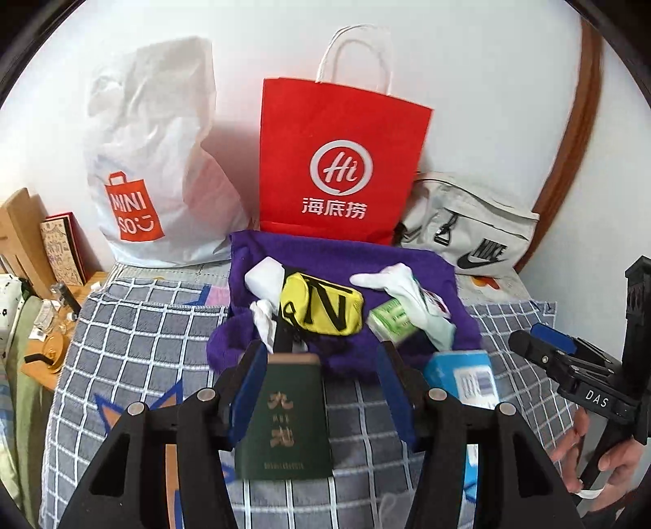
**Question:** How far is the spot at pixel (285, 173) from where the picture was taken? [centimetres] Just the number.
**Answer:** 32.1

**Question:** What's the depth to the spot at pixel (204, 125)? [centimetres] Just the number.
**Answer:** 22.2

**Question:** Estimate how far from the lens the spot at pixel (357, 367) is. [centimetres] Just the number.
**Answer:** 25.9

